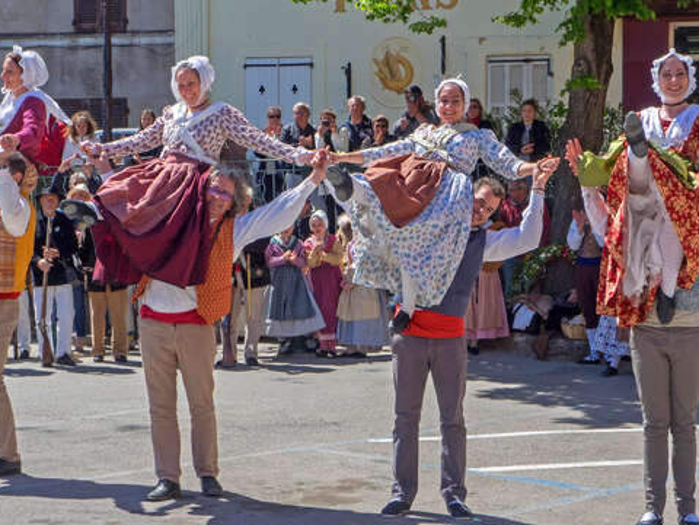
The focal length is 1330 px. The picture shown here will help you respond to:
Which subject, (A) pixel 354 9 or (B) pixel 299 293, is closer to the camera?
(B) pixel 299 293

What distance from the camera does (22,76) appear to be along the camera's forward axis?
8422mm

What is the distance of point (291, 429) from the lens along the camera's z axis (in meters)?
10.2

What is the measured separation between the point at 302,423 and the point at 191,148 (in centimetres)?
353

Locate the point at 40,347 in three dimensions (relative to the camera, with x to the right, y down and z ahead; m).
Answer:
(-3.53, 0.97, 15.11)

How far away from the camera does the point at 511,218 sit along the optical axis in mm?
16234

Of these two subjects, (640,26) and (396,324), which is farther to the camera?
(640,26)

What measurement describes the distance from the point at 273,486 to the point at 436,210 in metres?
2.03

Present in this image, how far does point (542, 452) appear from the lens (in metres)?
9.16

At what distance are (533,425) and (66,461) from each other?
372 centimetres

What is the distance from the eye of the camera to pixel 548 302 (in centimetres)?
1565

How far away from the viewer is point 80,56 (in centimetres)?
2914

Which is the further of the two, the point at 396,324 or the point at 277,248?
the point at 277,248

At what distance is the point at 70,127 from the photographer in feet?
28.3

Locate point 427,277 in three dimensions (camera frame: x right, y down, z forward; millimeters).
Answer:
(415, 81, 7078)

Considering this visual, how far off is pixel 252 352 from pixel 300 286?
117cm

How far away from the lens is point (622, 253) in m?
6.69

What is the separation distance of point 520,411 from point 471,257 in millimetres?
4207

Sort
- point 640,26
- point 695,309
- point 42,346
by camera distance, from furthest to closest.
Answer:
point 640,26 → point 42,346 → point 695,309

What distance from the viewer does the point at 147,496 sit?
7.47 meters

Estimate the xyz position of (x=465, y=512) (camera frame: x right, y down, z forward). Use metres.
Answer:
(0.61, 1.33, 7.06)

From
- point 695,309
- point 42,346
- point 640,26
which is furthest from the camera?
point 640,26

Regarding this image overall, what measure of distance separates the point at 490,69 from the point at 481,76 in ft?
0.83
